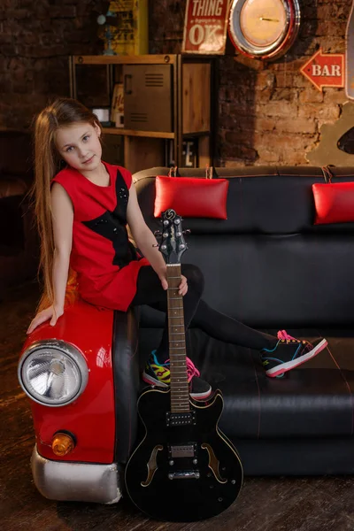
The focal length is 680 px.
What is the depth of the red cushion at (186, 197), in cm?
248.0
